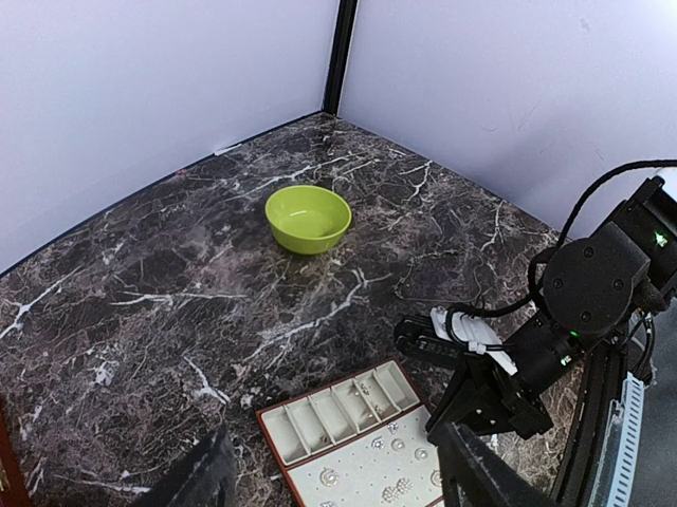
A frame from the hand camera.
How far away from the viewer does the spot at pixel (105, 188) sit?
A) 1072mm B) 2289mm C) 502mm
C) 502mm

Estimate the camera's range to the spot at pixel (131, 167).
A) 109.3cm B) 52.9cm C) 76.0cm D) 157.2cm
B) 52.9cm

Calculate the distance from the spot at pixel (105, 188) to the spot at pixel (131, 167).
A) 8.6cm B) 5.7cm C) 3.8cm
B) 5.7cm

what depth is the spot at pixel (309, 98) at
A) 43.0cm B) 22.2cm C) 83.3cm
C) 83.3cm

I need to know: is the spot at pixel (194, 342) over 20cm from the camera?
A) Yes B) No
A) Yes

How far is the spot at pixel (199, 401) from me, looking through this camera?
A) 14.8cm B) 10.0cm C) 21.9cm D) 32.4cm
D) 32.4cm

